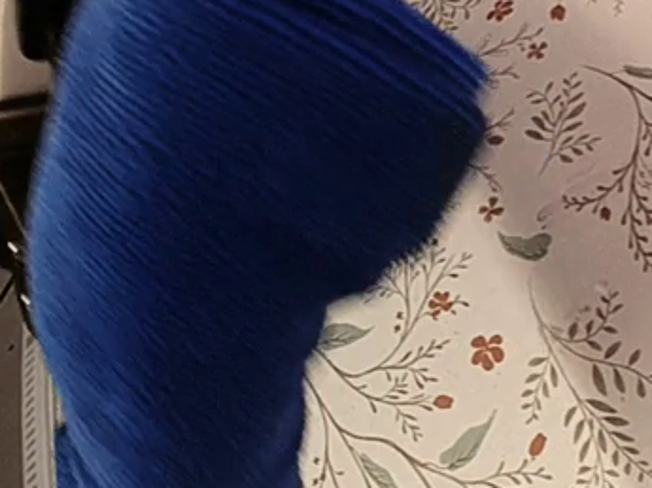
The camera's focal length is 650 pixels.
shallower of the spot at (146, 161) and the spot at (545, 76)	The spot at (146, 161)
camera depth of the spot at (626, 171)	25.3 cm
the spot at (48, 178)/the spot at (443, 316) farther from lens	The spot at (443, 316)
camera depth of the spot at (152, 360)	11.3 cm
